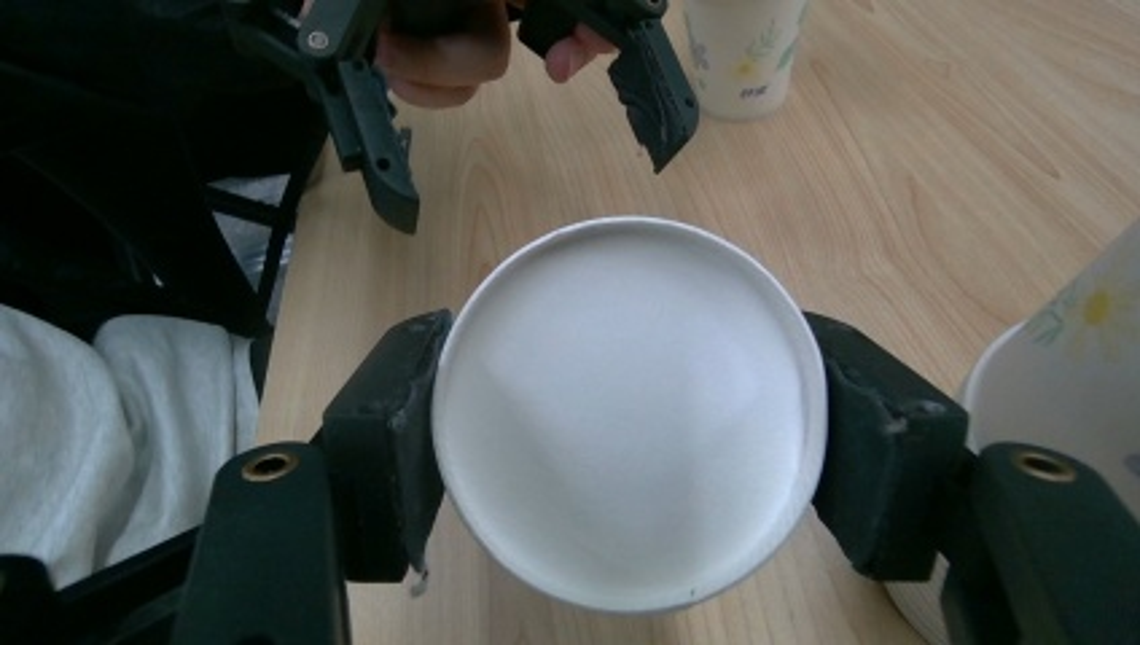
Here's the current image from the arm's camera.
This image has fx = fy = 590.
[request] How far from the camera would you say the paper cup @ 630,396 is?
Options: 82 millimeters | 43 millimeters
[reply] 82 millimeters
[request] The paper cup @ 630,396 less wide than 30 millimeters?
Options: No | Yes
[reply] No
